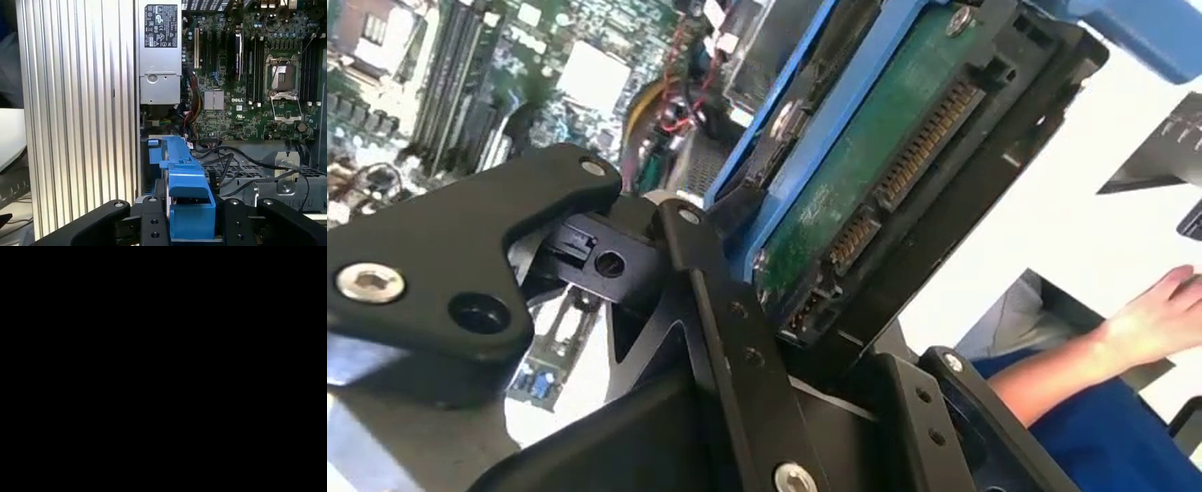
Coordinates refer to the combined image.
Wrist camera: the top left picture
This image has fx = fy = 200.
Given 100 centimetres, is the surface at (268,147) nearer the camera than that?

yep

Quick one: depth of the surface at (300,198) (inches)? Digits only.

15.8

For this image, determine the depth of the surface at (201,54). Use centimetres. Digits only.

45.7

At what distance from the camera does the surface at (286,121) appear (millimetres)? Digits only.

458

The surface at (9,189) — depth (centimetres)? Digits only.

52.8

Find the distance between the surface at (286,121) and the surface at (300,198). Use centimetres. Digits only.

16.5

